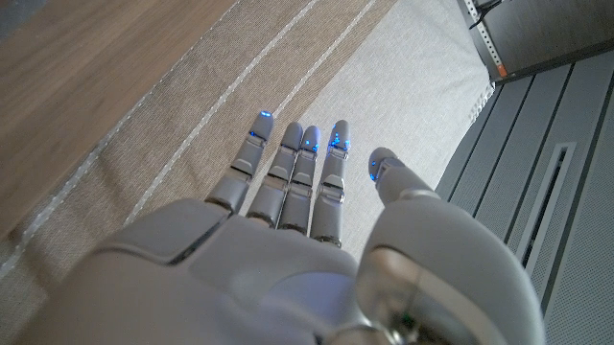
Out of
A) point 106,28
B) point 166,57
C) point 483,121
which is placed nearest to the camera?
point 106,28

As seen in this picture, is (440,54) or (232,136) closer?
(232,136)

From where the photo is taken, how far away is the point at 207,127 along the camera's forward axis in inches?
18.79

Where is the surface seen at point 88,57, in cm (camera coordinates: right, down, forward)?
(-25.9, -13.3, 24.8)

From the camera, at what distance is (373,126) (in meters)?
0.667

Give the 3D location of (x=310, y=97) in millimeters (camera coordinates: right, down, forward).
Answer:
(-1, -207, 575)

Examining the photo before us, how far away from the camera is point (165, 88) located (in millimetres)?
437

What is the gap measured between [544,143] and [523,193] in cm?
36.2

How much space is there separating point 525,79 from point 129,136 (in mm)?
2512

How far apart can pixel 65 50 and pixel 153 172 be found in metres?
0.255

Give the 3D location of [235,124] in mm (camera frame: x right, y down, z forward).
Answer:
(-177, -122, 501)

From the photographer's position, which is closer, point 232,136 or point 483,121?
point 232,136

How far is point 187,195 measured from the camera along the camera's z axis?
0.467 m

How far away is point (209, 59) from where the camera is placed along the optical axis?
0.469 metres

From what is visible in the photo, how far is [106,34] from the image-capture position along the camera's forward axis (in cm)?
25.0

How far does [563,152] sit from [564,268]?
655 mm

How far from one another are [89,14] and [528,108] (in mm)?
2213

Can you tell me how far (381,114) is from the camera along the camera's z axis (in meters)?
0.677

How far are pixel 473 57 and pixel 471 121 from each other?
23.4 centimetres

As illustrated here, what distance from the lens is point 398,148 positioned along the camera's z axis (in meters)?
0.714

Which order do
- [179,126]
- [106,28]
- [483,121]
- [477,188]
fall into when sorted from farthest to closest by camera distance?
[483,121]
[477,188]
[179,126]
[106,28]

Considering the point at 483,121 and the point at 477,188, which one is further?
the point at 483,121

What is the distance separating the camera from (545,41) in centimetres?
153.1
